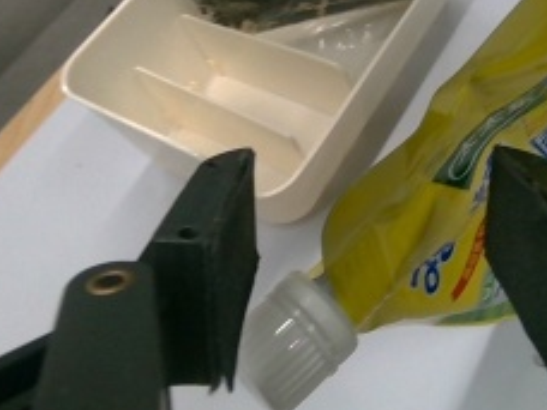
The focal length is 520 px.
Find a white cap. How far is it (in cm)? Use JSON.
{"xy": [298, 339], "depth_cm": 10.0}
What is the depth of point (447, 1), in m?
0.367
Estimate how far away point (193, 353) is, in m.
0.076
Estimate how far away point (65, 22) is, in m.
1.522
